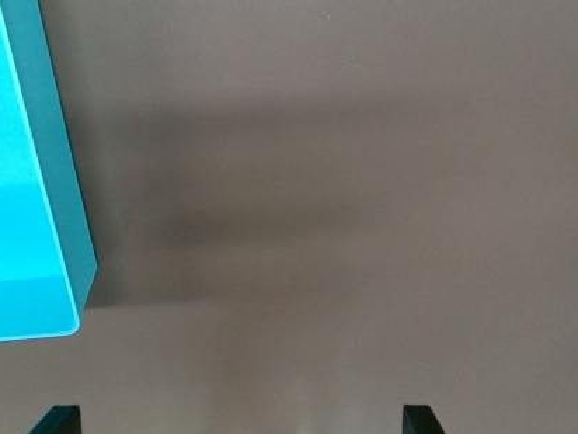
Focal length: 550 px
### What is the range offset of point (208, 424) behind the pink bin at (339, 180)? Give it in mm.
I can't see the pink bin here.

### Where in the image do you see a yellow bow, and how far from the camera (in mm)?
I can't see the yellow bow here.

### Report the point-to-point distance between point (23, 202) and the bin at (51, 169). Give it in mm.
About 124 mm.

